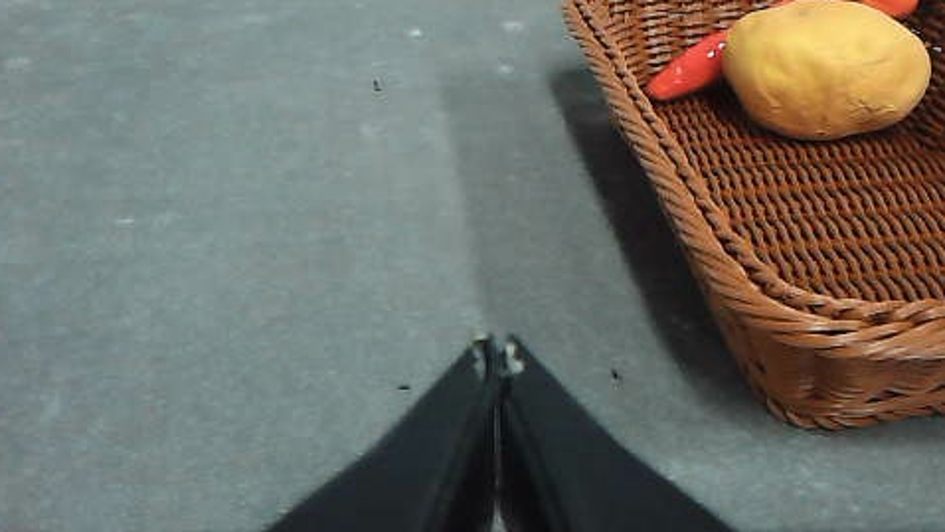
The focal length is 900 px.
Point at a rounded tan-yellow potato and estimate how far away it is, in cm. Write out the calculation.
Position in the image: (823, 70)
Edge pixels: (724, 70), (930, 70)
Size in the image = 930 - 724 = 206 px
True size: about 9.0 cm
Distance from the camera = focal length * true size / size in the image = 900 * 9.0 / 206 = 39.3 cm
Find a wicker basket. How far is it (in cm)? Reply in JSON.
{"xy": [920, 267], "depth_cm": 34.7}
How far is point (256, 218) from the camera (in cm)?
38.6
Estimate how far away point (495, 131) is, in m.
0.457
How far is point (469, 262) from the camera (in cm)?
36.1
